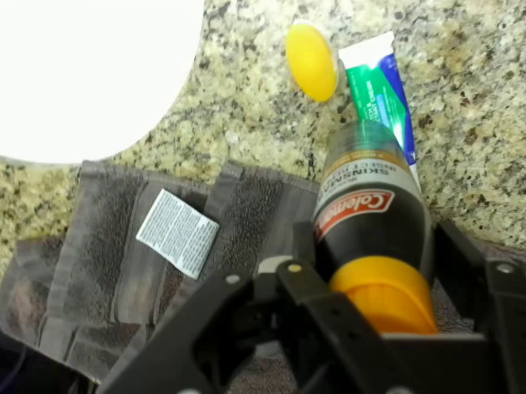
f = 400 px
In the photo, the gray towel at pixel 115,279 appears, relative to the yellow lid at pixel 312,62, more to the left.
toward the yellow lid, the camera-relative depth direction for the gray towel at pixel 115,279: closer
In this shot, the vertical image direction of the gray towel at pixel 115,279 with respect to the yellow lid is down.
